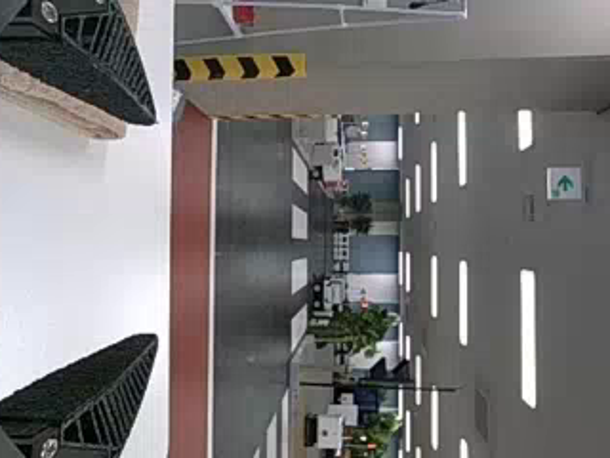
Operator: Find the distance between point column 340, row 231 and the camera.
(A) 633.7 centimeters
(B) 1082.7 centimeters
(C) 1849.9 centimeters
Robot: B
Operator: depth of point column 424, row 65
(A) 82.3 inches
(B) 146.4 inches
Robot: A
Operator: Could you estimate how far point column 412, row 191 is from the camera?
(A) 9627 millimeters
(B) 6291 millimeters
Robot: A
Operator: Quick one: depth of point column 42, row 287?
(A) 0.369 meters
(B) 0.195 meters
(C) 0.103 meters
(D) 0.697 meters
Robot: A
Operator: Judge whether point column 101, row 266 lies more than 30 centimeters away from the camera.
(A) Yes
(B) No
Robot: A
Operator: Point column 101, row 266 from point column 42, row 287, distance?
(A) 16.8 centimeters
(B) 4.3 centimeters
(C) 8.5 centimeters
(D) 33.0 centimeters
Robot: C
